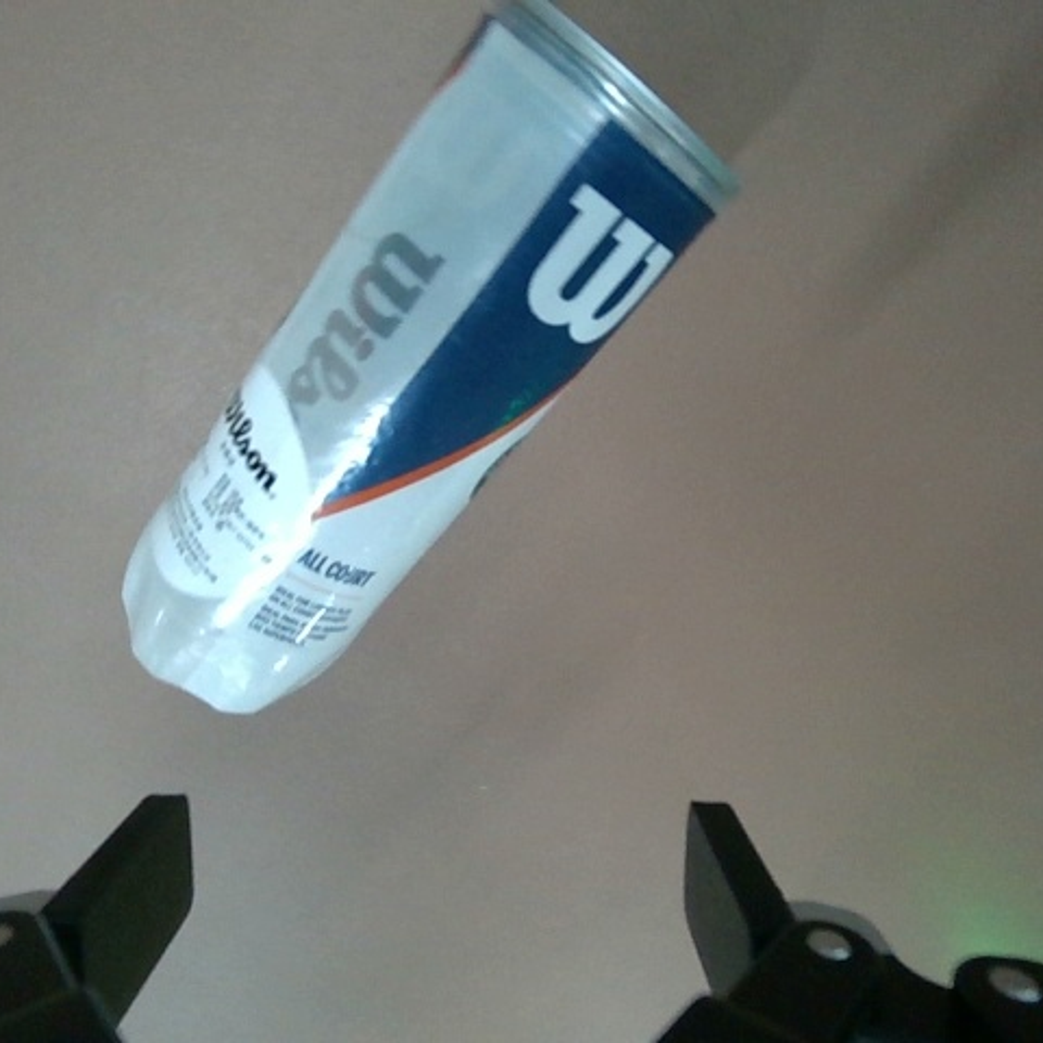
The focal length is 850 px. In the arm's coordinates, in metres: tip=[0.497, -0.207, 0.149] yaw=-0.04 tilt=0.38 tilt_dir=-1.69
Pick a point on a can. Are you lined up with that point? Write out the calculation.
Can: pixel (546, 185)
Where the gripper would land: (477, 506)
Error right in the picture: about 0.021 m
Error up in the picture: about 0.114 m
Picture right, in the arm's axes = (cos(yaw), sin(yaw)) = (cos(-0.04), sin(-0.04)) = (0.999, -0.040)
Picture up, in the arm's axes = (-sin(yaw), cos(yaw)) = (0.040, 0.999)
Move = error right * picture right + error up * picture up = 0.021 * (0.999, -0.040) + 0.114 * (0.040, 0.999) = (0.026, 0.113) m
Target = tip + move = (0.497, -0.207) + (0.026, 0.113) = (0.523, -0.094) m
Length of the move = sqrt(0.026^2 + 0.113^2) = 0.116 m
Lined up (within 0.02 m)? 0.116 >= 0.02, so no
